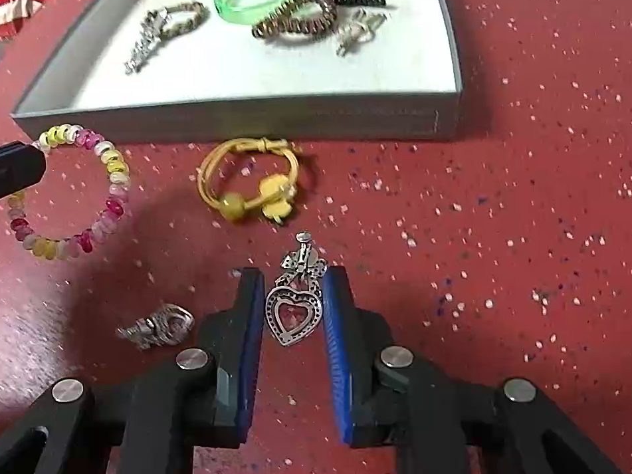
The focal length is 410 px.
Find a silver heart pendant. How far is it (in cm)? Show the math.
Location: (292, 310)
Edges: (280, 285), (306, 336)
Span in the image = √((306 − 280)² + (336 − 285)²) = 57 px
True span ≈ 1.8 cm
Depth = focal length × true span / span in the image = 410 × 1.8 / 57 = 12.9 cm
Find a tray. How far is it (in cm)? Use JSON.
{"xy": [214, 82], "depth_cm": 26.0}
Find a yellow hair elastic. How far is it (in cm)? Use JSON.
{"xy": [276, 187], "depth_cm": 19.9}
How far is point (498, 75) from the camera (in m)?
0.227
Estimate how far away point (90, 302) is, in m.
0.190
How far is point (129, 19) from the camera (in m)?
0.345
